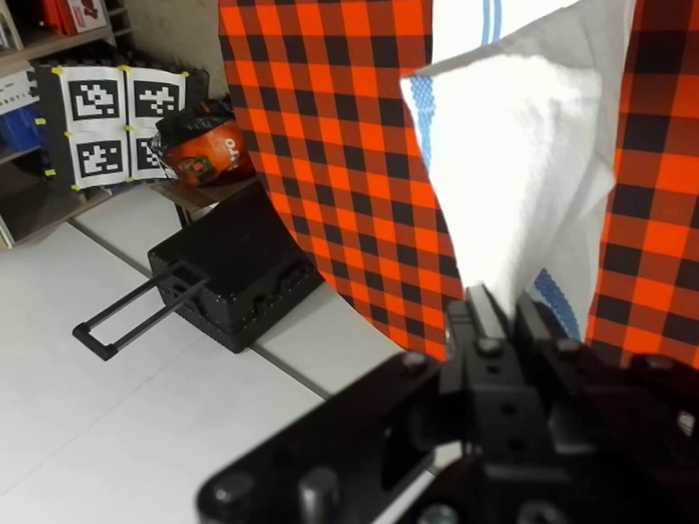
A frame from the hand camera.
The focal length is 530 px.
The distance from the camera to the towel near 512,131 is 0.16 m.
Seen from the camera, the black wheeled case near 234,269 lies at a depth of 1.82 m.
Seen from the camera, the spot at pixel 546,34 lies at a depth of 0.17 m.
The distance from the camera to the spot at pixel 570,84 is 0.16 m.
A string stretched from the black wheeled case near 234,269 to the towel near 512,131 would measure 1.71 m.
Along the camera's viewing axis, the spot at pixel 150,439 is 1.66 m out.
